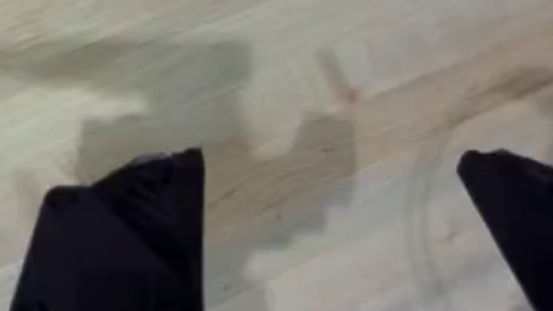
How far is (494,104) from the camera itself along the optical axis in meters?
0.451

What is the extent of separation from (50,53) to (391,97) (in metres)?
0.243

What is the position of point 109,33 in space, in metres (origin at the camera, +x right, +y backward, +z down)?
(-0.111, -0.365, -0.082)

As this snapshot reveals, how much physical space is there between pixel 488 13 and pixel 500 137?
9.5cm

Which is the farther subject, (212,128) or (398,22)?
(398,22)

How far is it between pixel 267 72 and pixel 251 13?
0.140 ft

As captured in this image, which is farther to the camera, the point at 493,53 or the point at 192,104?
the point at 493,53

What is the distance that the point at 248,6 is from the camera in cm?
39.2

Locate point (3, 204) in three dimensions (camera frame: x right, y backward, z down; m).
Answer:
(-0.176, -0.351, 0.032)

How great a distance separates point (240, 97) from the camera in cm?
39.4

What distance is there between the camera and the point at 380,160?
427 millimetres

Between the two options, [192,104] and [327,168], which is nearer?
[192,104]

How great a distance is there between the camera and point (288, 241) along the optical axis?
0.409m

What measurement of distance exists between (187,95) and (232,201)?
3.14 inches

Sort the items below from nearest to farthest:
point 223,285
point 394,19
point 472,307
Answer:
point 223,285 < point 394,19 < point 472,307

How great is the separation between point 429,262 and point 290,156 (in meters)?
0.133

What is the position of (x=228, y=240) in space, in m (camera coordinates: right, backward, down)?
(-0.034, -0.396, 0.059)

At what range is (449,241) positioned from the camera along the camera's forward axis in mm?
446

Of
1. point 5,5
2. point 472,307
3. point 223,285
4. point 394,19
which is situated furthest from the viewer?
point 472,307

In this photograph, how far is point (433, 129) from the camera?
0.438m

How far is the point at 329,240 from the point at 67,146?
0.195 meters

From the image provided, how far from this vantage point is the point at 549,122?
466 mm

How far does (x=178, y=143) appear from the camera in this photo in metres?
0.383
